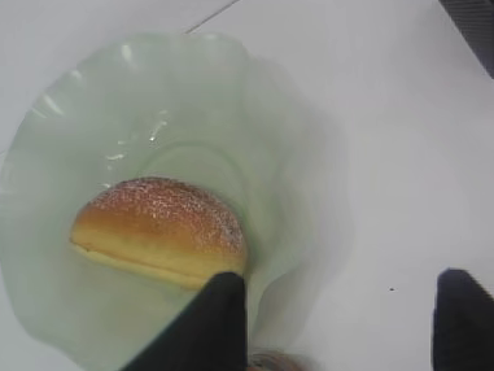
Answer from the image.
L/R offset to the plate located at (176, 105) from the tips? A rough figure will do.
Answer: 11 cm left.
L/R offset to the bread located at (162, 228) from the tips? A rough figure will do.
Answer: 10 cm left.
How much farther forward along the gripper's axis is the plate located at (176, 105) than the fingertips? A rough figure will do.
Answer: About 33 cm.
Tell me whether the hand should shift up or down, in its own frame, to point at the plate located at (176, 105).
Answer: Down.
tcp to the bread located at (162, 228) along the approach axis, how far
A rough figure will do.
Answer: About 23 cm.
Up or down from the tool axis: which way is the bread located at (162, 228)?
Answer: Down.
